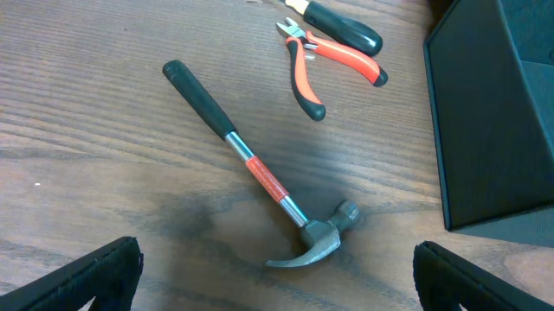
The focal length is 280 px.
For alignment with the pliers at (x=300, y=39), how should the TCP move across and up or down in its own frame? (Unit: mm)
19 mm right; 56 mm up.
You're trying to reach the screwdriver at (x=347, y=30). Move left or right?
Right.
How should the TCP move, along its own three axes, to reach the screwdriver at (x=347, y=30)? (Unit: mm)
60 mm right; 63 mm up; 197 mm forward.
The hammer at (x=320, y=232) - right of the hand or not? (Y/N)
Y.
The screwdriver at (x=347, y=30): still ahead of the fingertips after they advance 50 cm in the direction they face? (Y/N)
N.
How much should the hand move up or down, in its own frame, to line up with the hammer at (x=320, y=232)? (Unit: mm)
41 mm down.
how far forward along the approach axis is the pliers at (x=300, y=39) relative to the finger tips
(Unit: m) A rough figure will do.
About 0.19 m.
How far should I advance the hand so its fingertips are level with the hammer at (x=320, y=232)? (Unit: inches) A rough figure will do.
About 2 in.
